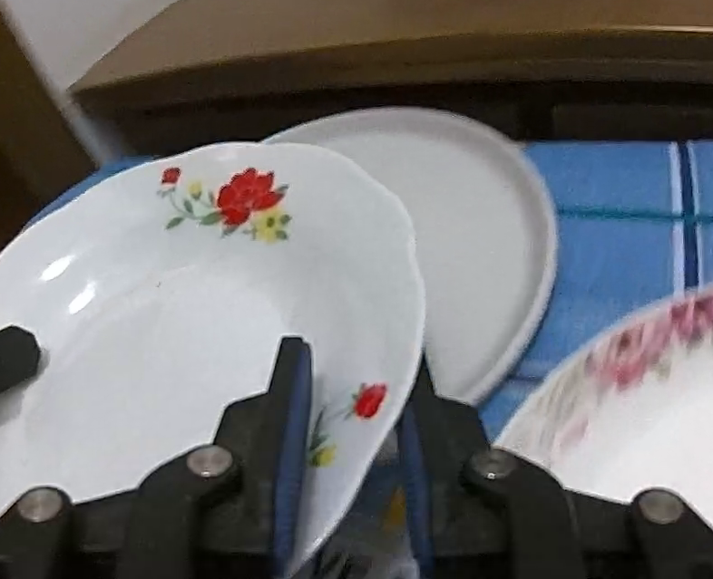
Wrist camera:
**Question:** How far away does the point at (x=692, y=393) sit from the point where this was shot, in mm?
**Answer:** 140 millimeters

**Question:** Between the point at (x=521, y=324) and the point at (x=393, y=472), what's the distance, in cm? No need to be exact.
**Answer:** 6 centimeters

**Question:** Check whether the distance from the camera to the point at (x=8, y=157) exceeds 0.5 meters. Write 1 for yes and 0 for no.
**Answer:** 0

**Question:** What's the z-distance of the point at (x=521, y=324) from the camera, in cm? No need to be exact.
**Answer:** 18 centimeters

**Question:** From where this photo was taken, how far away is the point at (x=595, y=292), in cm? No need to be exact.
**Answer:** 18 centimeters

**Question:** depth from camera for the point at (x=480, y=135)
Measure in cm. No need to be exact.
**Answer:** 25 centimeters

